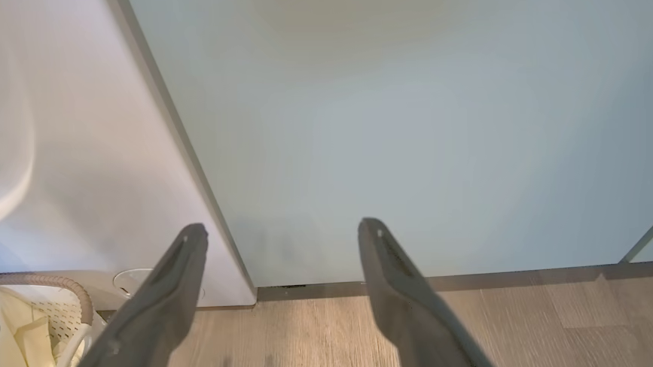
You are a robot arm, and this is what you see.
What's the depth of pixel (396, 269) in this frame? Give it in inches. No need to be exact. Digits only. 3
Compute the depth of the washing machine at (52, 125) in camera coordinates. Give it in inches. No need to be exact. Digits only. 10
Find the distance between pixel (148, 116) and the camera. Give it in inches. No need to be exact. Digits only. 10
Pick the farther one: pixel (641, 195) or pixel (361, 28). pixel (641, 195)
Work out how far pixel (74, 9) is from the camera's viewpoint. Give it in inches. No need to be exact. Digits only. 7
